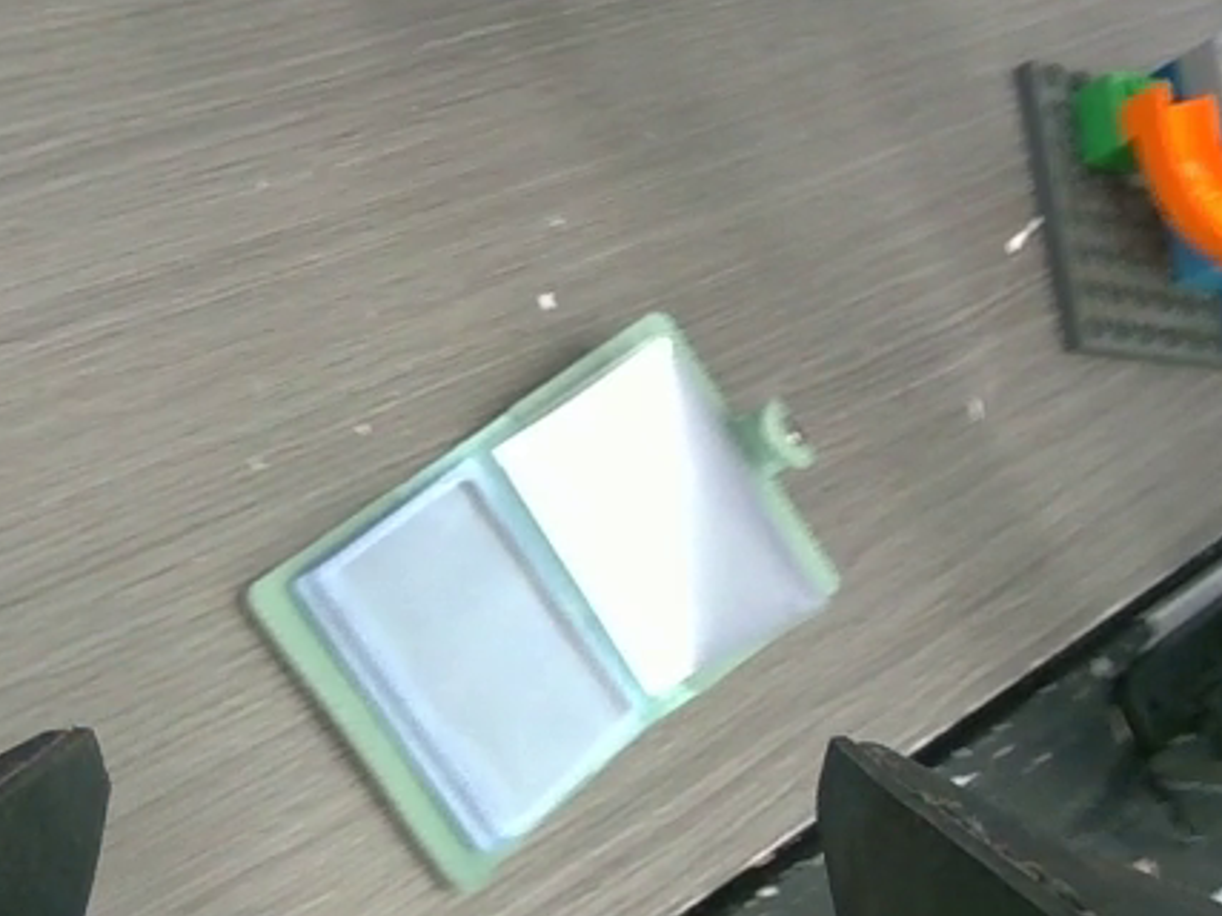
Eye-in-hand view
The holder at x=453, y=777 — how wide is it in reality?
0.101 m
wondering how long the holder at x=453, y=777 is
0.151 m
